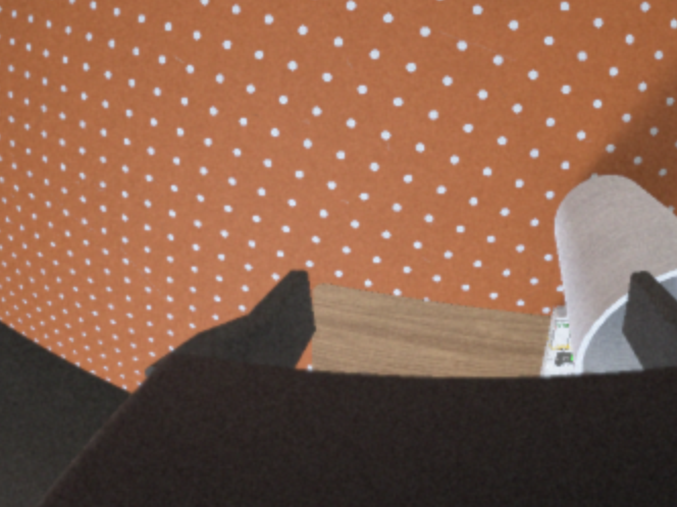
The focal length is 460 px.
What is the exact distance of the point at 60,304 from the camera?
40.7cm

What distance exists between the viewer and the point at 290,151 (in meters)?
0.27

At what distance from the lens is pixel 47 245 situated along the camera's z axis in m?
0.36

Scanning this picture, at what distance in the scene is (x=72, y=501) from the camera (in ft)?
0.14

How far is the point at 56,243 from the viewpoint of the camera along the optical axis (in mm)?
360

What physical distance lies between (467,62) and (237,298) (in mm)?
231

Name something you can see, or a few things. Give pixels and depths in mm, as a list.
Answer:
- cup [625, 243]: 171 mm

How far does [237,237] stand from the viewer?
1.022 feet

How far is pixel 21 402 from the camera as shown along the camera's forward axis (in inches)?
26.39

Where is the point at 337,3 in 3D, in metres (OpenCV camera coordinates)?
(-0.006, -0.127, 0.215)

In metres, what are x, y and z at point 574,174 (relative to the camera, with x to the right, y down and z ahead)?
(0.134, -0.045, 0.239)

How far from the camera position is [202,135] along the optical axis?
0.27 meters
